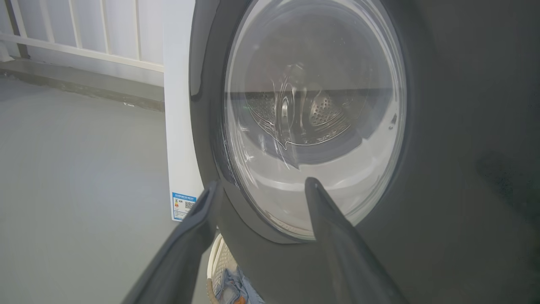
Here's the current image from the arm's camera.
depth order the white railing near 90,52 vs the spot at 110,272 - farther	the white railing near 90,52
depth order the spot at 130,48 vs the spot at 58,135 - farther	the spot at 130,48
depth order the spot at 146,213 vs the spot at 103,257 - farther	the spot at 146,213
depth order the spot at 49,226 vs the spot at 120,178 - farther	the spot at 120,178
